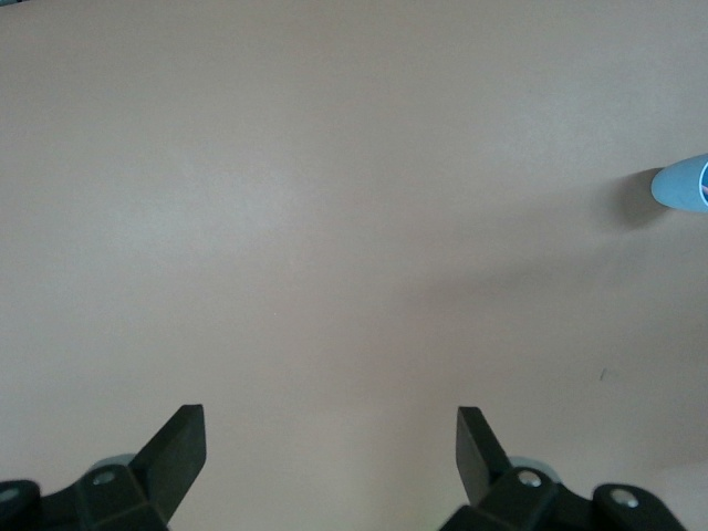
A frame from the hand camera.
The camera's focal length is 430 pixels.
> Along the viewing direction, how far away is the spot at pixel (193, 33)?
570 mm
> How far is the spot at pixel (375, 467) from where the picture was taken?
664 mm
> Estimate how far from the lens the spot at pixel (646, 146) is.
591 mm
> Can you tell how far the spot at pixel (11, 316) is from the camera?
629 mm
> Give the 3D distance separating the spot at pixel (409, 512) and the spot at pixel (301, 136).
598 mm
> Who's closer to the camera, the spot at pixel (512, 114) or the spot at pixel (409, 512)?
The spot at pixel (512, 114)
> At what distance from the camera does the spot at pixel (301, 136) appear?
590 mm
